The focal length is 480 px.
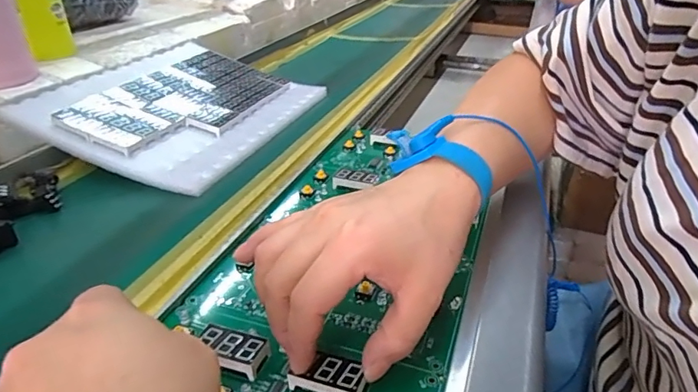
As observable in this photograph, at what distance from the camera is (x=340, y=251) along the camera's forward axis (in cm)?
22.5

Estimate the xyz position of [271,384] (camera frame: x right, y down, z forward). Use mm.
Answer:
(-40, 100, 254)

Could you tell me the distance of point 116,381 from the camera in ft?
0.484

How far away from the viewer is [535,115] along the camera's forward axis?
1.146ft

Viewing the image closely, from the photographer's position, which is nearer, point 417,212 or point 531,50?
point 417,212

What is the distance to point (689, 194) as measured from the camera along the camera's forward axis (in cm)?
21.5

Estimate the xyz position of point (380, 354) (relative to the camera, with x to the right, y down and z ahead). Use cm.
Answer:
(1.6, 7.8, 23.4)

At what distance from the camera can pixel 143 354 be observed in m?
0.159

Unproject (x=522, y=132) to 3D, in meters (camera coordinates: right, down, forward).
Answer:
(0.128, -0.047, 0.349)

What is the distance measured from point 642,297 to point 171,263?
0.280m

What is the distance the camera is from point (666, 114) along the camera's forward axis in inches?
10.76

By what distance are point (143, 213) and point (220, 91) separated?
0.651 ft

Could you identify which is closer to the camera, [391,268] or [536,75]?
[391,268]

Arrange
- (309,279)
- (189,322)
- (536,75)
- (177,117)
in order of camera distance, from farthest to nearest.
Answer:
(177,117) > (536,75) > (189,322) > (309,279)

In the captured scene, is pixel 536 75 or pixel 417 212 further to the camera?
pixel 536 75

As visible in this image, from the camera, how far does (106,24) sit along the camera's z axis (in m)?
0.688

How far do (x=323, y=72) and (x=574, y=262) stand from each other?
1.652ft

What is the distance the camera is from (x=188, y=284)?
1.040 feet

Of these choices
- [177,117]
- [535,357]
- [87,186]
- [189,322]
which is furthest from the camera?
[177,117]

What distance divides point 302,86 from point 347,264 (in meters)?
0.423

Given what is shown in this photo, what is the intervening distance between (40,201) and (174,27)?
0.390 meters

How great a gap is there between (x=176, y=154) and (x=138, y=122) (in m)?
0.056

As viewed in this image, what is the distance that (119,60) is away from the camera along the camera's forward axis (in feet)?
1.870
